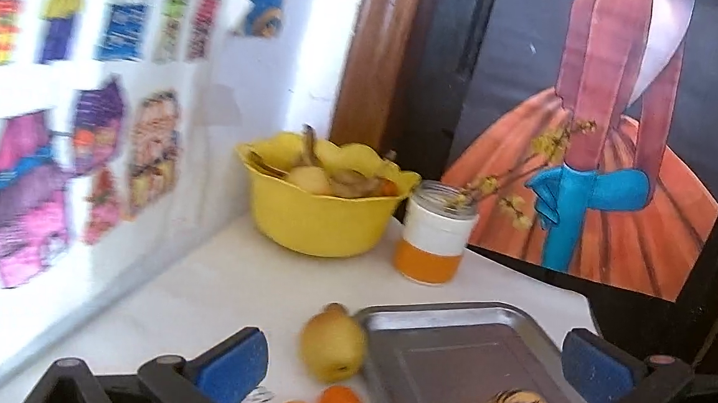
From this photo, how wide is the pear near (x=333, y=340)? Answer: 5 cm
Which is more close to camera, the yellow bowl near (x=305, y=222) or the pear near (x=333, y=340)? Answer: The pear
